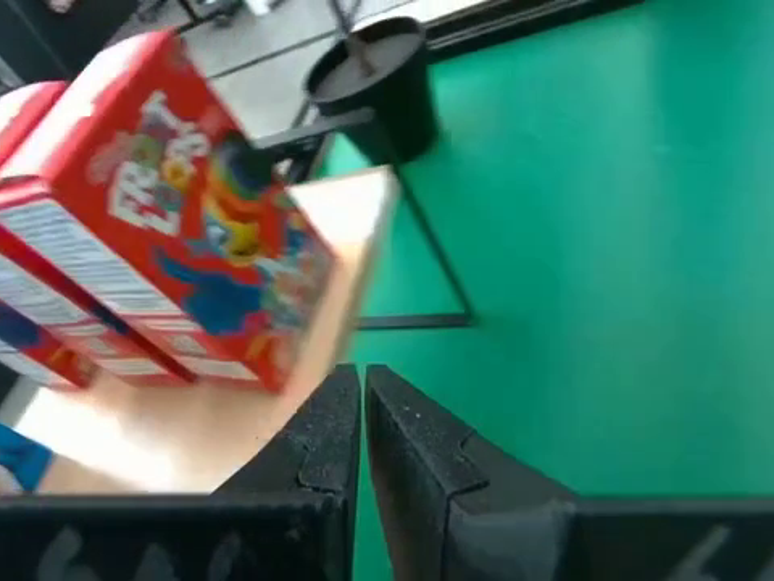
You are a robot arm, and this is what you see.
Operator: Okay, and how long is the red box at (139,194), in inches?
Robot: 4.8 in
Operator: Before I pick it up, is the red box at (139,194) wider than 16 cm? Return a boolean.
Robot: false
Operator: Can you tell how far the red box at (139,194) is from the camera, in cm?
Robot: 15.8 cm
